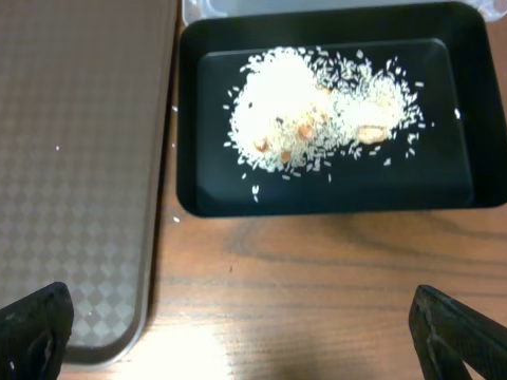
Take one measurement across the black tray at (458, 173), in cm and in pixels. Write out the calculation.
Physical span ~ 27.7 cm
Opposite edges: (178, 115), (501, 104)
Span in the image = sqrt((501 - 178)**2 + (115 - 104)**2) = 323 px
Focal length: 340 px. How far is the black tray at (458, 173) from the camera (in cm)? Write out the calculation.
Depth = focal length * physical span / span in the image = 340 * 27.7 / 323 = 29.2 cm
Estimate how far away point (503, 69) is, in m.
0.327
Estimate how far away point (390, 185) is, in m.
0.309
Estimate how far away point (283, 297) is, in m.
0.299
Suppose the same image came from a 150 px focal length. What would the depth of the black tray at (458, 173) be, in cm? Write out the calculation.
Depth = focal length * physical span / span in the image = 150 * 27.7 / 323 = 12.9 cm
